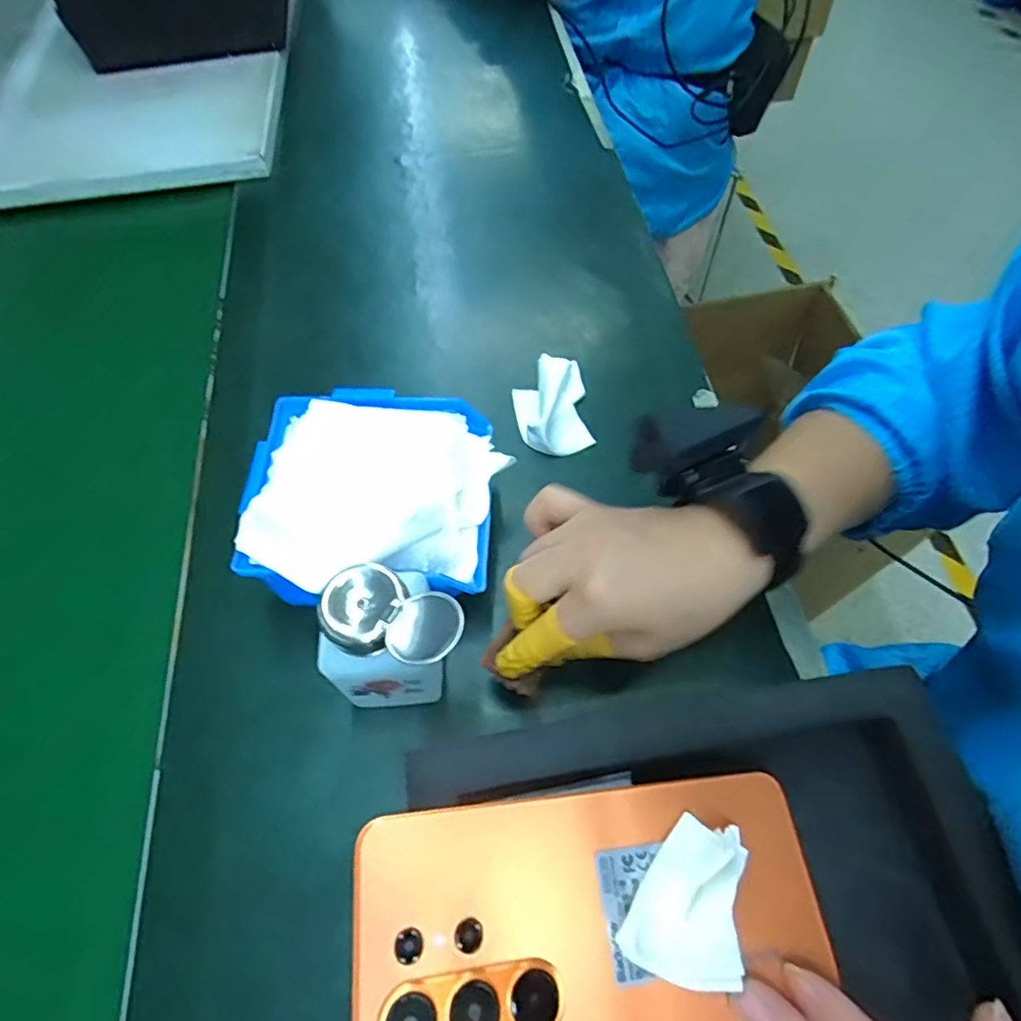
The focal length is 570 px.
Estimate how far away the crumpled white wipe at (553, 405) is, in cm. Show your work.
Edge pixels: (541, 354), (563, 457)
Real size ≈ 7.9 cm
Size in the image = √((563 − 541)² + (457 − 354)²) = 105 px
Depth = focal length × real size ÷ size in the image = 570 × 7.9 ÷ 105 = 42.9 cm
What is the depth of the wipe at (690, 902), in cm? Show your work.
Edge pixels: (685, 811), (686, 990)
Real size ≈ 6.4 cm
Size in the image = √((686 − 685)² + (990 − 811)²) = 179 px
Depth = focal length × real size ÷ size in the image = 570 × 6.4 ÷ 179 = 20.4 cm
